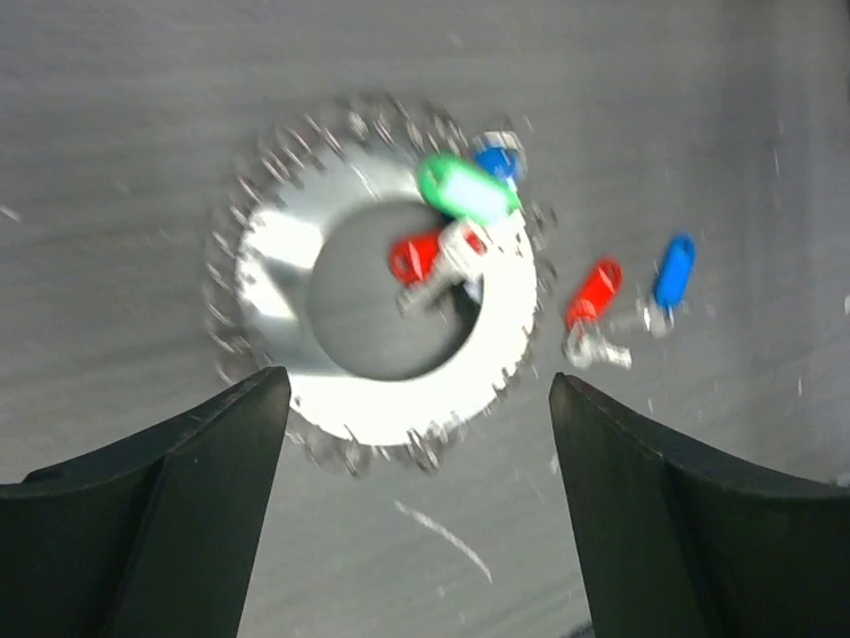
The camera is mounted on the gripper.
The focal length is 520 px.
Query: Robot self-check: advance 0.18 m in gripper direction; still short of the green-tagged key seen at (456, 186)? Yes or no?
Result: no
Query: From the wrist camera view, how far is the red-tagged key seen at (603, 282) from the fingertips (m)?
Result: 0.183 m
Query: Which way is the green-tagged key seen at (456, 186) from the fingertips, left or right, and how far (m)?
Result: right 0.015 m
